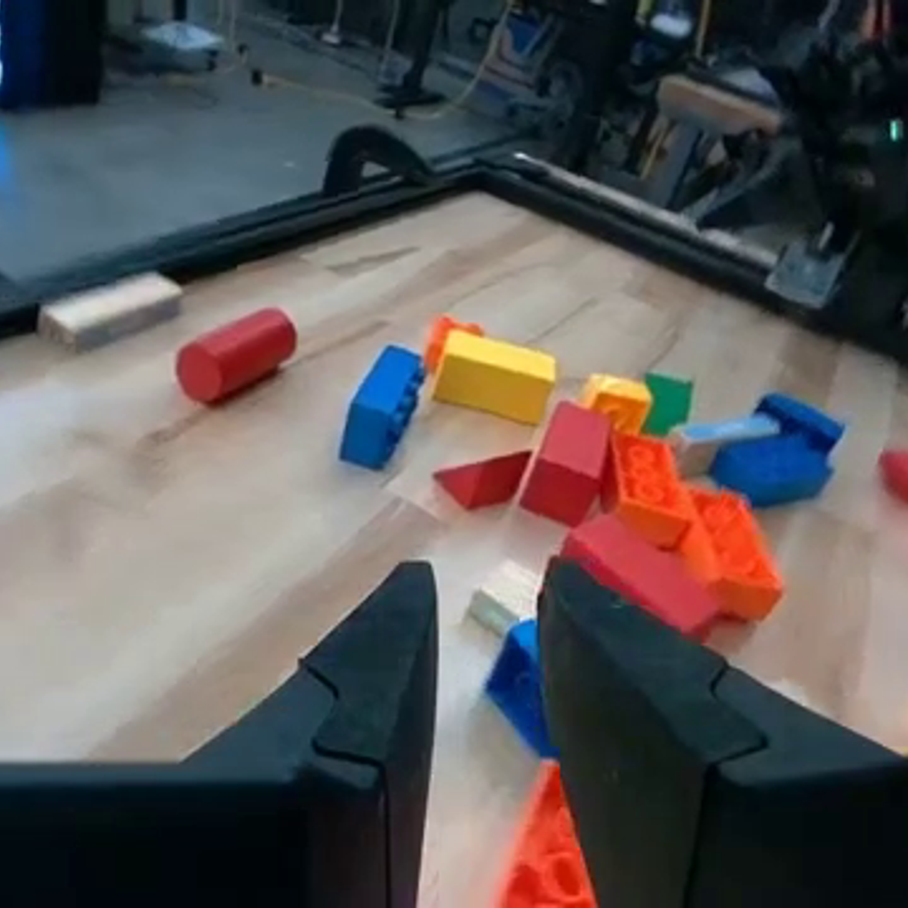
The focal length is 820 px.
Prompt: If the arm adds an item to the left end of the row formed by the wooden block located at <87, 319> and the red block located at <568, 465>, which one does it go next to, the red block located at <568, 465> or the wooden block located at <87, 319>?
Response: the wooden block

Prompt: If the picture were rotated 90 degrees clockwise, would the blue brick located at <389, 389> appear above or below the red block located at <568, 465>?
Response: above

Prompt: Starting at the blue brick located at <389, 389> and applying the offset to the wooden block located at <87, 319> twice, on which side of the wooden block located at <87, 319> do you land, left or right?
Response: left

